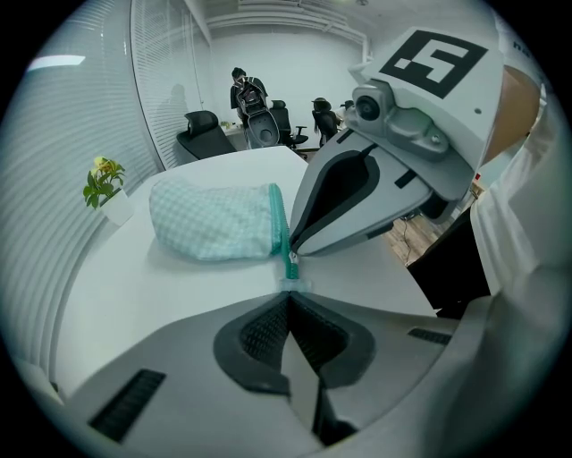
Work out how far the surface at 395,158 is from the camera's viewpoint. Report lengths in centimetres. Number only.
8.4
Now find how far the surface at 320,182 is from the surface at 369,302. Report lengths in centimetres. Number only.
12.6
Looking at this photo, is the surface at 173,137 or the surface at 369,302 farther from where the picture was taken?
surface at 173,137
I need the actual distance from the surface at 190,265 to the surface at 395,158, not the on-screen one. Report lengths in centimetres. Number only.
23.4
From the camera's viewpoint, is the surface at 190,265 closer in than the surface at 334,106? True or false?
true
